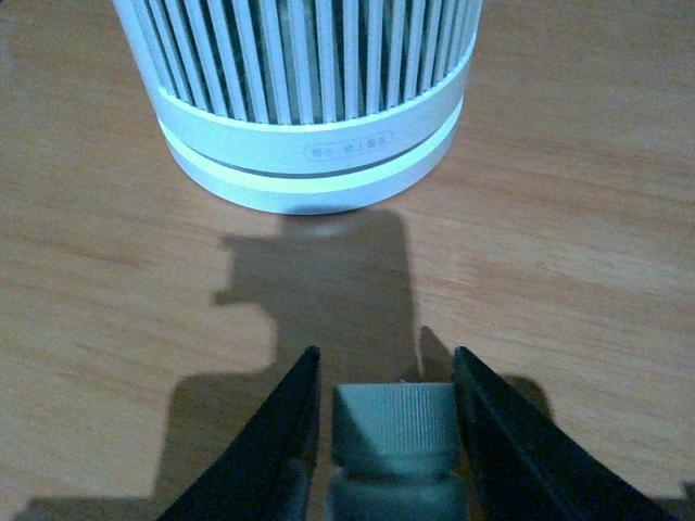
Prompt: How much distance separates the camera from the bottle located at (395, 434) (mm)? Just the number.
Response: 85

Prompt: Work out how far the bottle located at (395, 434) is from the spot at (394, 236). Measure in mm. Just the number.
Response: 82

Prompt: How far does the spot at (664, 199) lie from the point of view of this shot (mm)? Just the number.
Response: 159

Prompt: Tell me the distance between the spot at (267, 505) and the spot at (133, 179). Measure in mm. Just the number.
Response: 148

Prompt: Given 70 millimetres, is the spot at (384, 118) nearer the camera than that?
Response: No

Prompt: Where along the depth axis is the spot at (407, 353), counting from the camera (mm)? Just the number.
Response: 131

